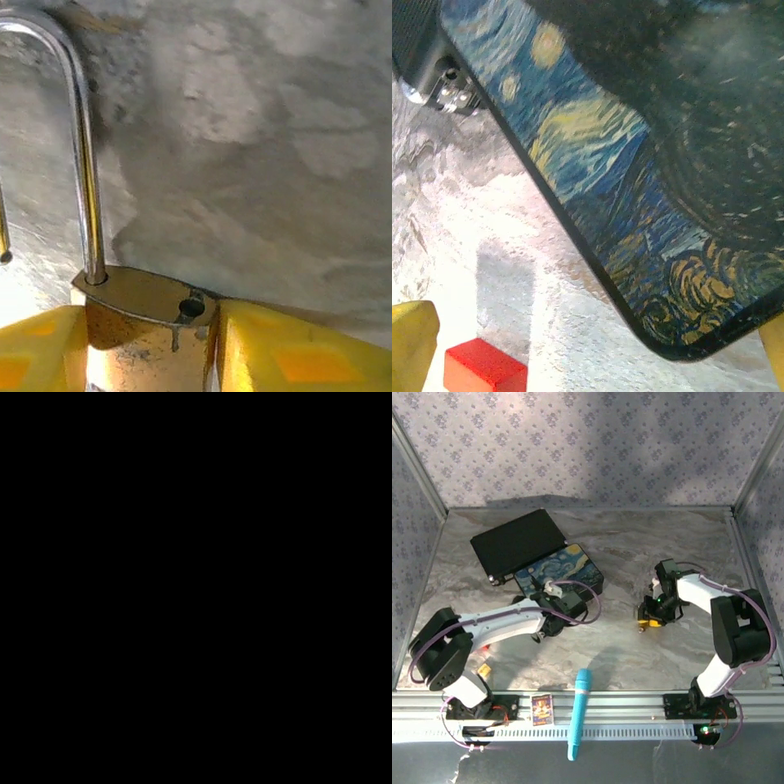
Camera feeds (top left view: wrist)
To point right at the long silvery shackle at (80, 164), I need to shift 1.3 cm to the left and 3.5 cm up.
In the left-right direction, the padlock at (145, 343) is displaced from the claw by 0.2 cm to the left.
